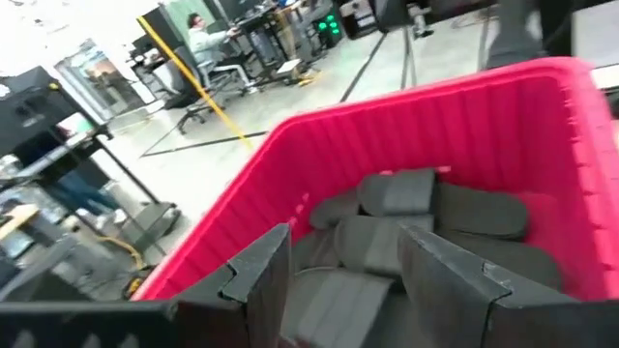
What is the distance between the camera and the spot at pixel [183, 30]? 184.9 in.
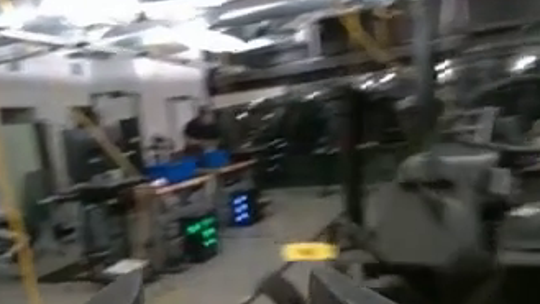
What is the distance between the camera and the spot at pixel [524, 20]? 210.8 in.
